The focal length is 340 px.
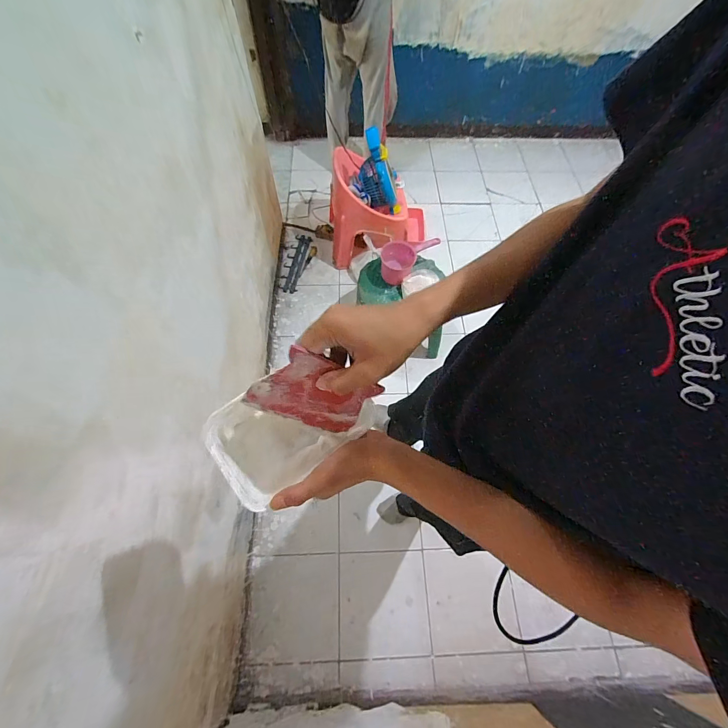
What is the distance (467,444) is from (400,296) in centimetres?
104.8

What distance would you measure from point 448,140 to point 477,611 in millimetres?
2576

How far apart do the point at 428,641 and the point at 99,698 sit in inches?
36.39

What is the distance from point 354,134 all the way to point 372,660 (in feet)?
8.458

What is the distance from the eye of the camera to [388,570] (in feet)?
3.807

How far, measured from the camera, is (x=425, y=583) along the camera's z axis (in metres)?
1.146

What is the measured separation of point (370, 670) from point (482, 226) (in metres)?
2.037

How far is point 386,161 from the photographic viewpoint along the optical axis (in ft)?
4.570

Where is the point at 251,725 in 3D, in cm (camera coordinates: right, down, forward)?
(-28.6, 91.3, 85.2)

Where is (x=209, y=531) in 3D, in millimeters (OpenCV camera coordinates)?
(-371, 401, 807)

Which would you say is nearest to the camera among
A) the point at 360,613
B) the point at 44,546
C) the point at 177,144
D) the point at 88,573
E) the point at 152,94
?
the point at 44,546

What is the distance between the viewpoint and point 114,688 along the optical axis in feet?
1.639

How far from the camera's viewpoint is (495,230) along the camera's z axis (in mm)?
1896

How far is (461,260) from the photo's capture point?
6.158 ft

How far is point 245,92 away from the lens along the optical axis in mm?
1228

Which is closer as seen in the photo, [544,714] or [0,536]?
[0,536]

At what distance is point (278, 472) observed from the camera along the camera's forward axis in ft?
1.275

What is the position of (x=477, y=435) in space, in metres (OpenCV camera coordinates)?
(0.130, 0.081, 0.386)

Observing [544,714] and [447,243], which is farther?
[447,243]

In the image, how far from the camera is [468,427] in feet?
1.283

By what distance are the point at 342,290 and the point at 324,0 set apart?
1305 millimetres

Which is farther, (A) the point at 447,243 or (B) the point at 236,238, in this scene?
(A) the point at 447,243

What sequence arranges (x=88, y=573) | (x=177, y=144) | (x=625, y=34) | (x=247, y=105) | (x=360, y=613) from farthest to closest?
(x=625, y=34), (x=247, y=105), (x=360, y=613), (x=177, y=144), (x=88, y=573)
